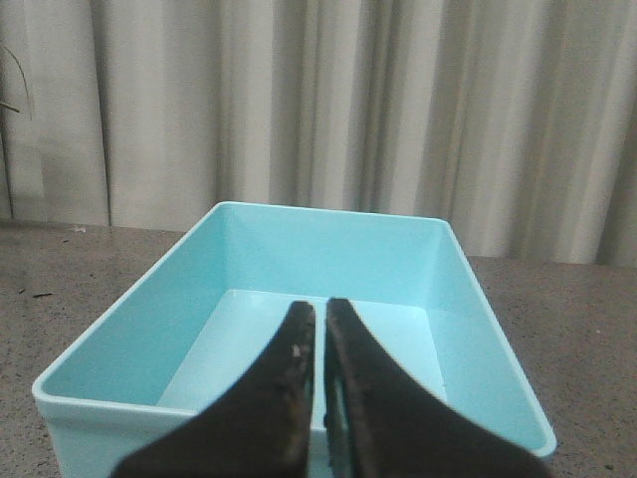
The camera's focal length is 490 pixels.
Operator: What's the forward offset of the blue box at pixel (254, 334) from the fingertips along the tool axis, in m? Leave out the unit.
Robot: 0.295
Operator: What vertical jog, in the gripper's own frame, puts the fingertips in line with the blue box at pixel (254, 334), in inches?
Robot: 7.4 down
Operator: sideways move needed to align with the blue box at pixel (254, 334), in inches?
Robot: 2.2 left
